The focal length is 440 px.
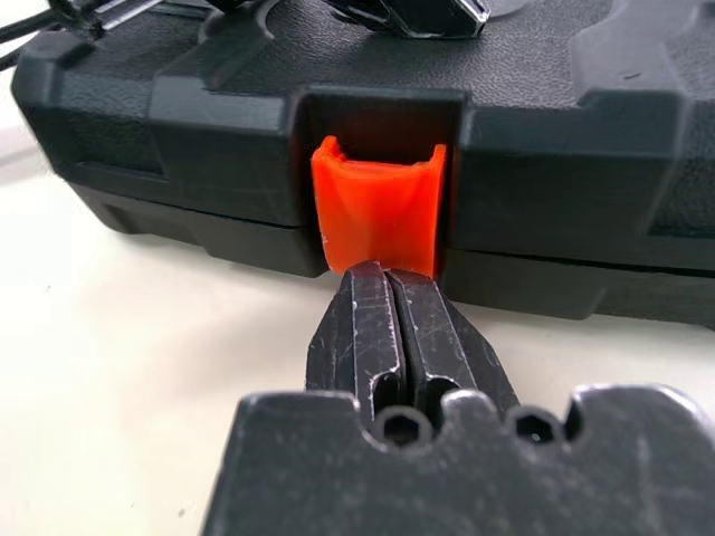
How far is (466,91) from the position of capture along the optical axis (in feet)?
0.283

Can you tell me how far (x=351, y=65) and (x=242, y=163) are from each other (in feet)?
0.109

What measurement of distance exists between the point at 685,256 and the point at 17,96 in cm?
16.8

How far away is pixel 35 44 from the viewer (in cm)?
12.5

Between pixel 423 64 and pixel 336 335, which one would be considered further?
pixel 423 64

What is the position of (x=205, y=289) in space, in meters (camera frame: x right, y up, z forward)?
(-0.048, -0.007, 0.144)

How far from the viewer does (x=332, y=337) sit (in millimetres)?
70

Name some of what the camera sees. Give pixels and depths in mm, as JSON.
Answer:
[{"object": "orange latch", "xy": [378, 203], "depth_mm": 87}]

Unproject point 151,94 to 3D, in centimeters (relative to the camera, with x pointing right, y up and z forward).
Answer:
(-4.8, 4.1, 10.3)

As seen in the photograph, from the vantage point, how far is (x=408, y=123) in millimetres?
92

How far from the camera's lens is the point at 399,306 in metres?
0.079

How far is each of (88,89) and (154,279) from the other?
63mm

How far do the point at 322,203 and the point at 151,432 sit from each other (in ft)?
0.251

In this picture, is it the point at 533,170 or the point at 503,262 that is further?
the point at 503,262

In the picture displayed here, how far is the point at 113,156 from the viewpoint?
12.0 centimetres

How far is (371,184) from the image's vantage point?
85mm

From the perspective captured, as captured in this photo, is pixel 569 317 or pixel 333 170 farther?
pixel 569 317

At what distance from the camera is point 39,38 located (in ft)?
0.418
